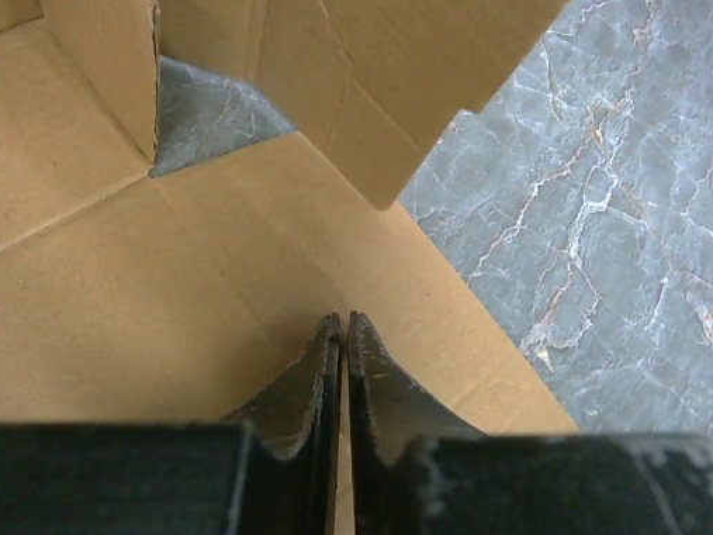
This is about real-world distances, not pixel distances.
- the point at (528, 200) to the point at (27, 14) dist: 6.6 inches.
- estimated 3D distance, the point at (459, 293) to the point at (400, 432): 4.0 inches.
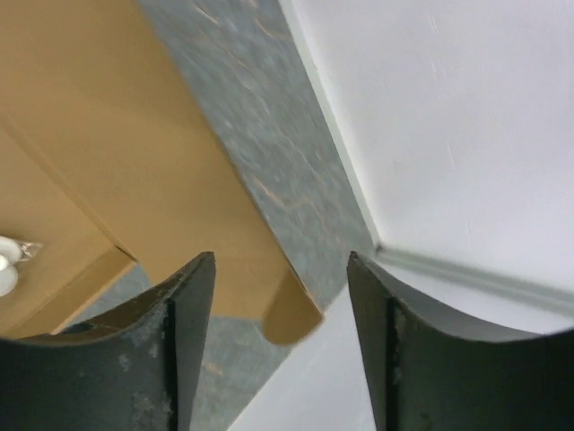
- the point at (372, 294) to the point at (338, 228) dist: 20.5 inches.
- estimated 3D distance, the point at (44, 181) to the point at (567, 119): 21.5 inches.
